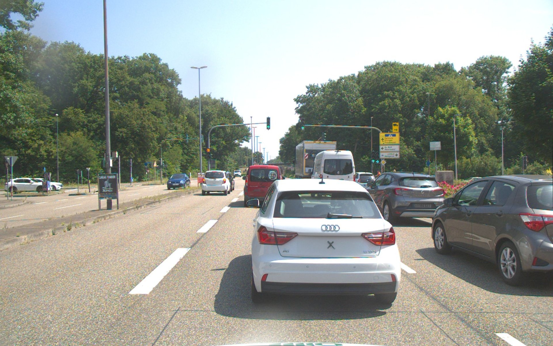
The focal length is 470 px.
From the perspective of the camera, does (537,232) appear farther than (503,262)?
No

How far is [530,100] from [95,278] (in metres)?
25.6

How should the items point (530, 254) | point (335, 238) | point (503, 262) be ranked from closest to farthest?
point (335, 238) → point (530, 254) → point (503, 262)

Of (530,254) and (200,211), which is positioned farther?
(200,211)

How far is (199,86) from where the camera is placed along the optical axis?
4167 cm

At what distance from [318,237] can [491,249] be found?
353 cm

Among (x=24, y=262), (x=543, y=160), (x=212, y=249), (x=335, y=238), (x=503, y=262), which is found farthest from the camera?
(x=543, y=160)

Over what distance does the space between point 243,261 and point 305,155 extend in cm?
2843

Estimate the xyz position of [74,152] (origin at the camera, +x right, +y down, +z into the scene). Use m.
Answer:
(-32.09, -2.62, 72.23)

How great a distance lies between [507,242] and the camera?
6.85 metres

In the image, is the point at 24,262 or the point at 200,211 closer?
the point at 24,262

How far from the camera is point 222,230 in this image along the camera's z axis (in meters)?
12.0

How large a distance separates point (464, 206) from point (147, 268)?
5.47m

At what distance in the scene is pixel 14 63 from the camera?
32.5m

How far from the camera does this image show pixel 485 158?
77.2 metres

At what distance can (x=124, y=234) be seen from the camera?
36.7ft

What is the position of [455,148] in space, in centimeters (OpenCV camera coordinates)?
(1541, -186, 4111)

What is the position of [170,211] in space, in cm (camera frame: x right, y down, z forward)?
(-422, 149, 1781)

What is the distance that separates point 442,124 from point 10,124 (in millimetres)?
37865

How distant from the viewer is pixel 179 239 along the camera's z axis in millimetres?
10342

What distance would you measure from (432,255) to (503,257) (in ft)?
6.51

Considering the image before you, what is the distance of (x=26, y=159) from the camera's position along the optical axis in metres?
71.2

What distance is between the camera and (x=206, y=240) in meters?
10.3
